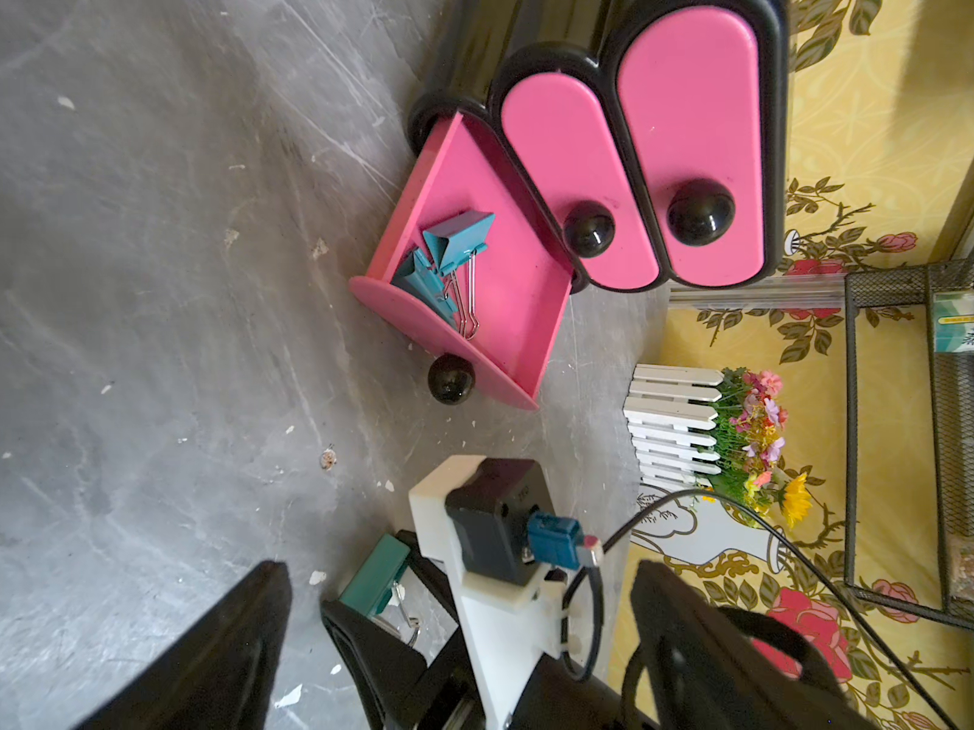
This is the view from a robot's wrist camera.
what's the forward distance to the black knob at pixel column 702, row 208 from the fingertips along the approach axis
About 14.7 cm
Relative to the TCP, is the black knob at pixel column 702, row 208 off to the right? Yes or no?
Yes
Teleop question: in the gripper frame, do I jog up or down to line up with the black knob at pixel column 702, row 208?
Up
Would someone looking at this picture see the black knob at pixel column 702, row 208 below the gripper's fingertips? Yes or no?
No
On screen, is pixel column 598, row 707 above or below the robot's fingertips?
Below
